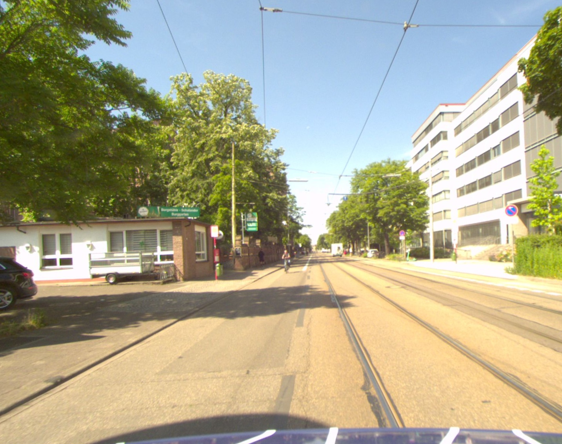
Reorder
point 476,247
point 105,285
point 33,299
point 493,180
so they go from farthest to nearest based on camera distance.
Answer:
1. point 493,180
2. point 476,247
3. point 105,285
4. point 33,299

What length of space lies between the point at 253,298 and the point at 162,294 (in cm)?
441

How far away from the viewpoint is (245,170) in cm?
3699

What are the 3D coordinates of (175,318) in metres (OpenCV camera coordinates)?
(-2.66, 2.54, 9.66)

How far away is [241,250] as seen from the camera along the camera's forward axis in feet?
97.0

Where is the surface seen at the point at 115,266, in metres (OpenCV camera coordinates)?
(-8.48, 2.41, 20.21)

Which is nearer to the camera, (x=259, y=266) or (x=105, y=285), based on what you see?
(x=105, y=285)

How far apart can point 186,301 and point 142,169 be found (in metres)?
4.75

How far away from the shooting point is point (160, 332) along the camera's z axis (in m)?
8.18

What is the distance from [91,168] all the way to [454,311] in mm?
11840

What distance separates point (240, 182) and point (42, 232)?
1734 cm

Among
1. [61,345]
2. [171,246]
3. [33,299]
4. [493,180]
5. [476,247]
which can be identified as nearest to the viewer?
[61,345]

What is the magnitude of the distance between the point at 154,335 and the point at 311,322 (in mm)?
3368

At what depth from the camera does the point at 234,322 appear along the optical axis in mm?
8788

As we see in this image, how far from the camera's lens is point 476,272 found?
61.2ft

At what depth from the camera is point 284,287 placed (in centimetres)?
1662

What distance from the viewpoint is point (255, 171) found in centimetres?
4030

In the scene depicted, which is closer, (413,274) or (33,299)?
(33,299)

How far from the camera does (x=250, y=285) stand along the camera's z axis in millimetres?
18297

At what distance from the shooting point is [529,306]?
26.9 feet

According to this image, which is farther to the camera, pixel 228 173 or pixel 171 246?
pixel 228 173

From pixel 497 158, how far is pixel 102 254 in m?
41.0

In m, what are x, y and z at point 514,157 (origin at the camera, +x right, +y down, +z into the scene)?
(25.49, -7.08, 36.07)
